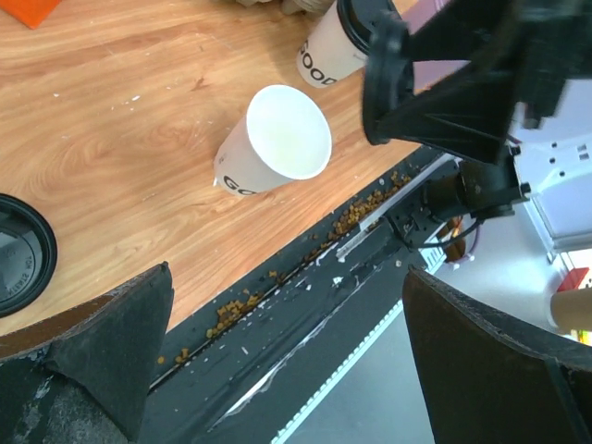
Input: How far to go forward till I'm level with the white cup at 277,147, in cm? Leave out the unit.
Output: 19.0
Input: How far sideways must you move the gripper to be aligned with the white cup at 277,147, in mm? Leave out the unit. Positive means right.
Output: -12
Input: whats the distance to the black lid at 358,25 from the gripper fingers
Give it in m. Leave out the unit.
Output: 0.370
